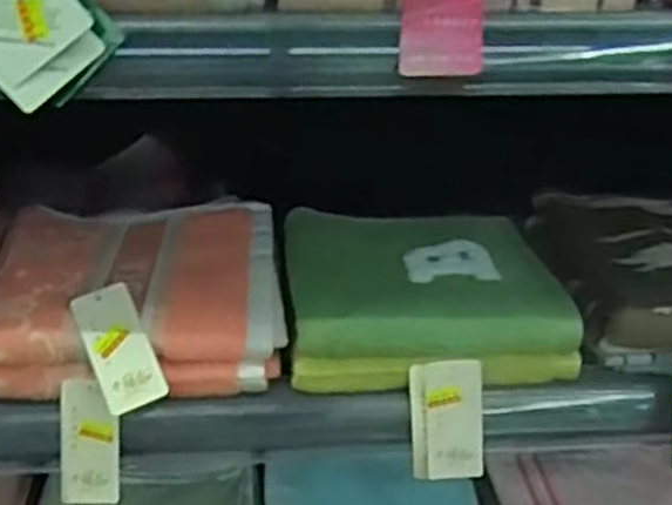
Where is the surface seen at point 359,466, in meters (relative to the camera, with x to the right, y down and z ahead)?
(0.021, 0.190, 0.745)

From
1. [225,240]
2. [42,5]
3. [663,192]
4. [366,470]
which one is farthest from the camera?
[366,470]

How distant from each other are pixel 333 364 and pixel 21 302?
195 millimetres

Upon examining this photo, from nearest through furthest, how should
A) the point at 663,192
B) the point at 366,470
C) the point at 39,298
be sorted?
the point at 39,298 → the point at 663,192 → the point at 366,470

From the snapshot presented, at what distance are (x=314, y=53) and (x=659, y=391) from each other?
0.33 meters

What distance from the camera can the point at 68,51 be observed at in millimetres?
398

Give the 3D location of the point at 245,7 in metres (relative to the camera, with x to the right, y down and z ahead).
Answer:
(-0.045, -0.122, 0.420)

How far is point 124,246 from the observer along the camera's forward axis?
0.61 m

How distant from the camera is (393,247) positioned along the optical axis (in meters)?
0.60

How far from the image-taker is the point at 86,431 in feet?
1.71

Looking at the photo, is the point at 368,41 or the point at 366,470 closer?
the point at 368,41

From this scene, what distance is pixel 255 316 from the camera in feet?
1.74

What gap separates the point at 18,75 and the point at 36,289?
0.17 meters

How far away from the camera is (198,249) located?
589 millimetres

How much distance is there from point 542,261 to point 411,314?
14.0 centimetres

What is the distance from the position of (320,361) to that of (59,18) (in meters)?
0.26

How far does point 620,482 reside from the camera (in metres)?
0.76

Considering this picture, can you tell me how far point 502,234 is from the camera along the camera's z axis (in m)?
0.64

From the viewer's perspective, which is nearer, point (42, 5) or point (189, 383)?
point (42, 5)

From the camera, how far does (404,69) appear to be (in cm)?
41.0

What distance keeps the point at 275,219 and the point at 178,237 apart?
7.4 cm

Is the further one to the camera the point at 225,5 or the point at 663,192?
the point at 663,192

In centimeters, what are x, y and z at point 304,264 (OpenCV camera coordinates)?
(-2.2, 0.8, 57.2)
